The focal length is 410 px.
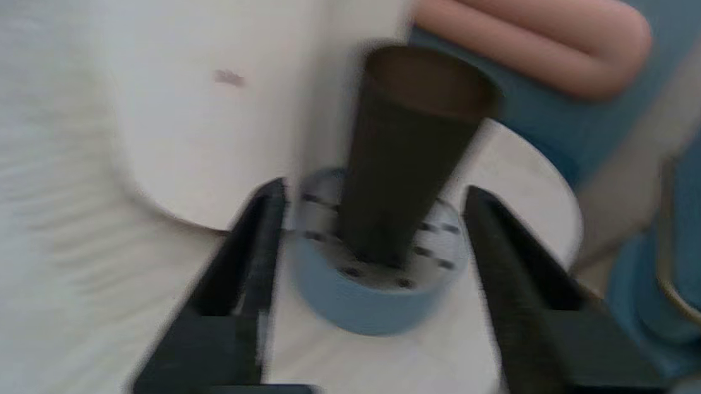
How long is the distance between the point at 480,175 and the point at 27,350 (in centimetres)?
42.0

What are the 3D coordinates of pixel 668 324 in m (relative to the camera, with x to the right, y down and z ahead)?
(0.510, 0.206, 0.667)

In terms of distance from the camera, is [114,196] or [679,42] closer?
[114,196]

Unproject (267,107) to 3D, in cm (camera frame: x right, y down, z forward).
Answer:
(-4.7, -5.0, 23.2)

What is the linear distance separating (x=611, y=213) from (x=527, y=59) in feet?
1.657

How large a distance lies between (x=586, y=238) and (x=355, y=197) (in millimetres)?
1238

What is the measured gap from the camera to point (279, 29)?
8.05 inches

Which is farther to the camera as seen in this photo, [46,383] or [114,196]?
[114,196]

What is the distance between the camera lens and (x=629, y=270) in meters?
0.911

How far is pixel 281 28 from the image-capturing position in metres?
0.204

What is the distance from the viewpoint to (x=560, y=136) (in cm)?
114.3

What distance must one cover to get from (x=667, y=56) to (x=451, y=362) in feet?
3.298

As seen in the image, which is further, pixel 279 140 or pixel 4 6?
pixel 4 6

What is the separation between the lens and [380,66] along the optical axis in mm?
221

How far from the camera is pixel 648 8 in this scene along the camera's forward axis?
2.974 ft

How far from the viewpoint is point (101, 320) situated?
0.253 meters

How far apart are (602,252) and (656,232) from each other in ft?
1.520

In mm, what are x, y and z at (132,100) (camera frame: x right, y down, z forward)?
(-131, -58, 244)

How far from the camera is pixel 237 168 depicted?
0.257m

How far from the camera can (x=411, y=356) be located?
0.270 m

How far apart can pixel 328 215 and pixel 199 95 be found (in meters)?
0.111

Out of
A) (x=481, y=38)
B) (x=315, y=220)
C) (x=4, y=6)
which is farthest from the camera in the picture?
(x=481, y=38)

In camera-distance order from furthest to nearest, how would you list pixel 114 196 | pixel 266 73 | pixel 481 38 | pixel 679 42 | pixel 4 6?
pixel 481 38
pixel 679 42
pixel 4 6
pixel 114 196
pixel 266 73
